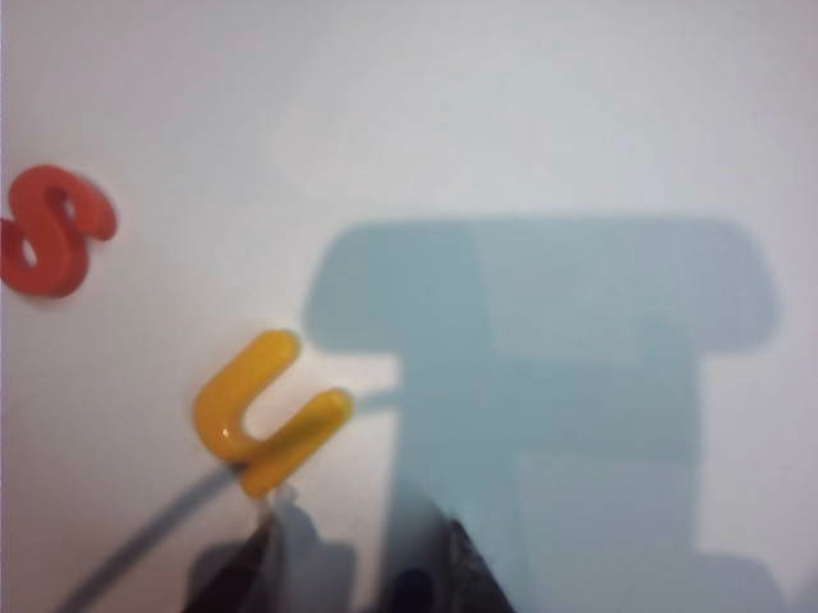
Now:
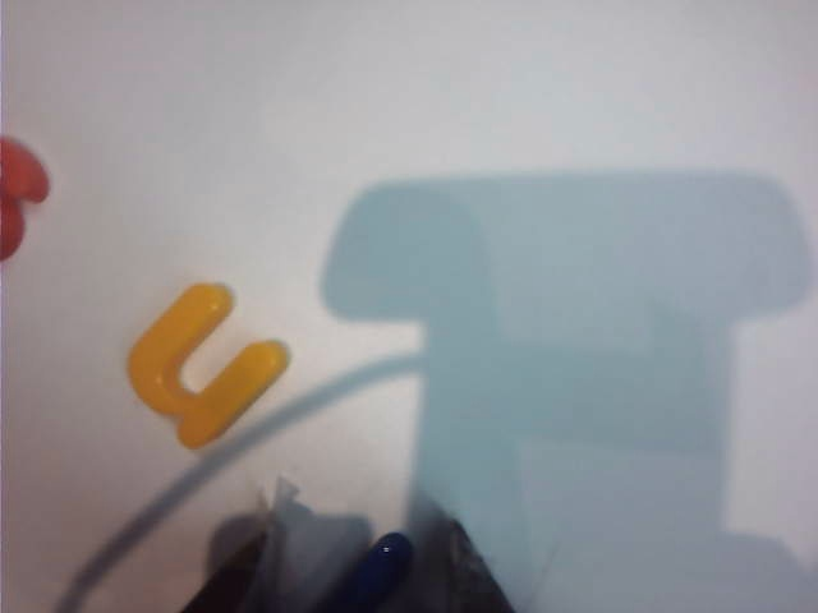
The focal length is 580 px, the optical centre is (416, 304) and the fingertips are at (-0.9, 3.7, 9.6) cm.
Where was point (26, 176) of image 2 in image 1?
[96, 215]
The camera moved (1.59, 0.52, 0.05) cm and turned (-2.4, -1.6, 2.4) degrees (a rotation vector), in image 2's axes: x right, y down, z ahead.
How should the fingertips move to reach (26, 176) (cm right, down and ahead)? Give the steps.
Same point in image 1: (96, 215)
Lens distortion: small
Without the rotation = (96, 215) rotated by (2.4, 1.6, -2.4) degrees = (111, 205)
Disparity in x = 111 - 26 = 85 px
Pixels from centre = 111 - 416 = -305 px
Depth = (focal length * move right - pixels from centre * move ahead) / disparity = (580 * 1.59 - (-305) * 0.05) / 85 = (922.2 - (-15.25)) / 85 = 937.45 / 85 = 11.0 cm
Right of the camera = (x - centre x) * depth / focal length = (26 - 416) * 11.0 / 580 = -7.4 cm
Down from the camera = (y - centre y) * depth / focal length = (176 - 304) * 11.0 / 580 = -2.4 cm
From the fingertips = (right, down, depth) - fingertips = (-7.4, -2.4, 11.0) - (-0.9, 3.7, 9.6) = (-6.5, -6.1, 1.4) cm
Is that point where the fingertips would close? no
